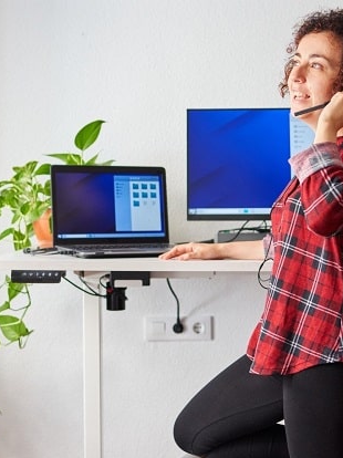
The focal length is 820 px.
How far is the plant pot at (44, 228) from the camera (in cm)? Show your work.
Opposite edges: (46, 209), (48, 248)
Physical size: about 11.2 cm
Size in the image = sqrt((48 - 46)^2 + (248 - 209)^2) = 39 px
Depth = focal length * physical size / size in the image = 820 * 11.2 / 39 = 235.5 cm
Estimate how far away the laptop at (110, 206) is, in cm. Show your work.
Opposite edges: (51, 211), (167, 211)
Physical size: about 33.6 cm
Size in the image = 167 - 51 = 116 px
Depth = focal length * physical size / size in the image = 820 * 33.6 / 116 = 237.5 cm
